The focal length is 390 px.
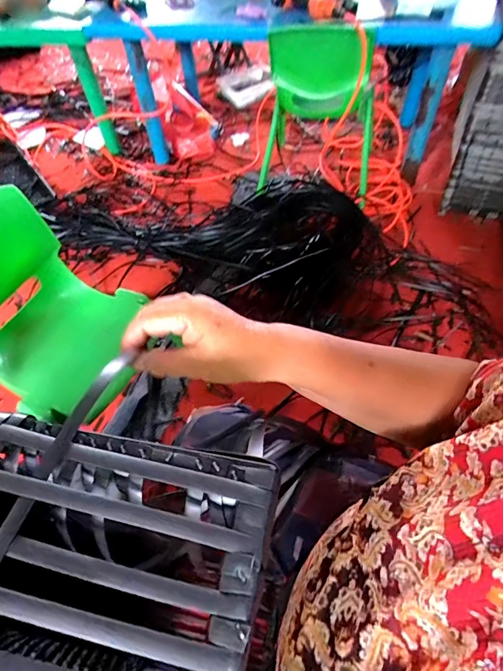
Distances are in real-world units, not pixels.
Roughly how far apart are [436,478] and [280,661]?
0.629 ft

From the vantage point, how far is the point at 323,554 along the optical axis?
332 millimetres

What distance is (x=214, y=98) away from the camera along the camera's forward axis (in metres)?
1.903

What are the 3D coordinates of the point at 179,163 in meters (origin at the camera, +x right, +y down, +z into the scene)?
(-0.278, -0.660, 1.516)

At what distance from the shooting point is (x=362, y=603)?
266mm

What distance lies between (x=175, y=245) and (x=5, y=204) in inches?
22.76

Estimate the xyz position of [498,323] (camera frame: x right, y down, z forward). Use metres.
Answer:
(0.653, -0.031, 1.042)

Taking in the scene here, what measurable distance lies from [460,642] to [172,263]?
3.786ft

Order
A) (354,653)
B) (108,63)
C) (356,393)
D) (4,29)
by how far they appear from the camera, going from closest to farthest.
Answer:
(354,653)
(356,393)
(4,29)
(108,63)

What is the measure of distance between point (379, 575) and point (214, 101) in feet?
7.012

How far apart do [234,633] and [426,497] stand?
0.171 m

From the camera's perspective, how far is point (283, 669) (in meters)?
0.303

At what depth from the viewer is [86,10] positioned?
49.54 inches

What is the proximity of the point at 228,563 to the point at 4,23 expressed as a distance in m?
1.851

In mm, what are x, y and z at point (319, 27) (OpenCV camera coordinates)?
(178, -808, 1037)

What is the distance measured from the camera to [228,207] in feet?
4.472

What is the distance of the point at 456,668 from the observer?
0.193 meters

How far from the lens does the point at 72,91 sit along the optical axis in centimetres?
193.0

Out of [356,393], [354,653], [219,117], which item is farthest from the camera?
[219,117]

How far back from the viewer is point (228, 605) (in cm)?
17.0

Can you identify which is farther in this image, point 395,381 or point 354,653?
point 395,381
